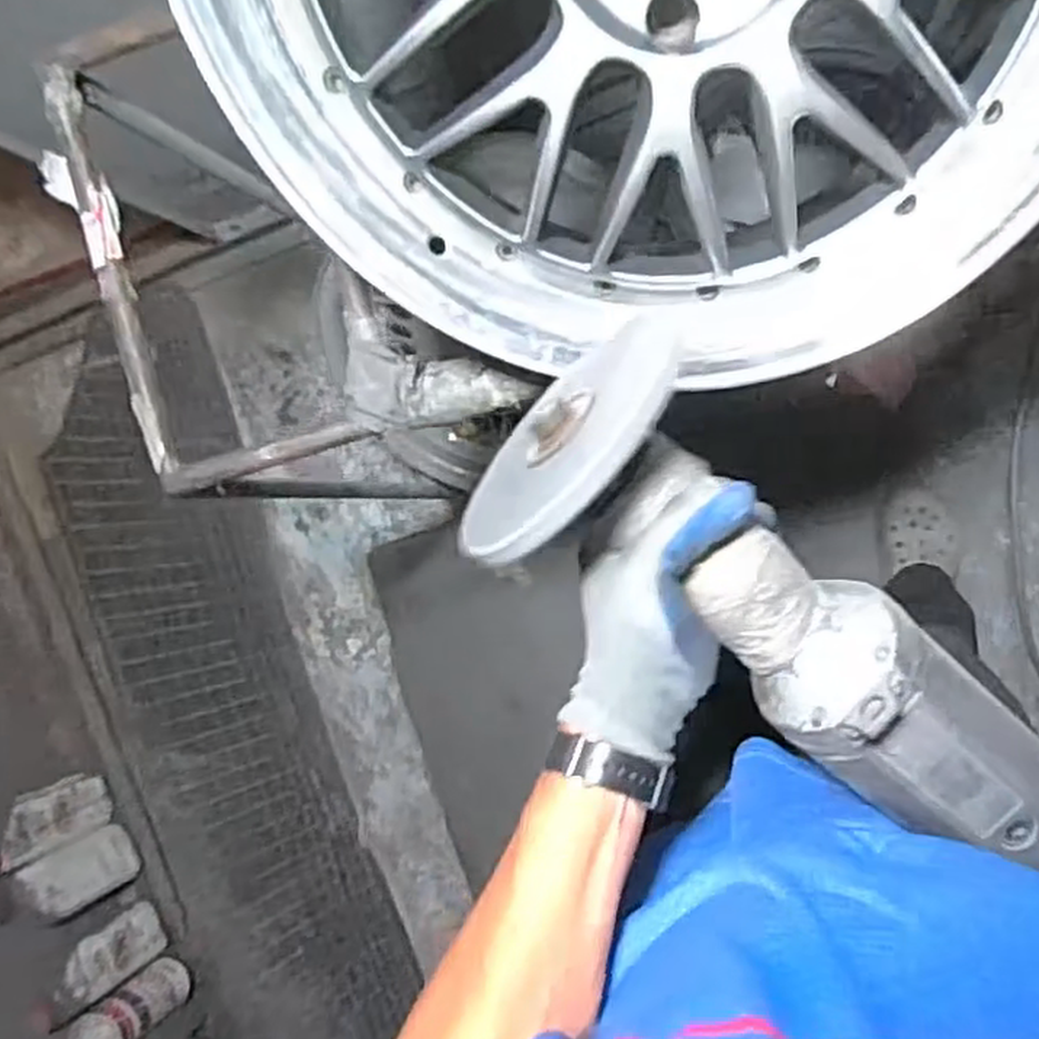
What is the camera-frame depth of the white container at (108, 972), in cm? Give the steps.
Edges: (48, 1008), (163, 926)
Real span parallel to the image plane ≈ 21.9 cm
Span in pixels = √((163 − 48)² + (1008 − 926)²) = 141 px
Focal length ≈ 910 px
Depth = focal length × real span / span in pixels = 910 × 21.9 / 141 = 141.3 cm
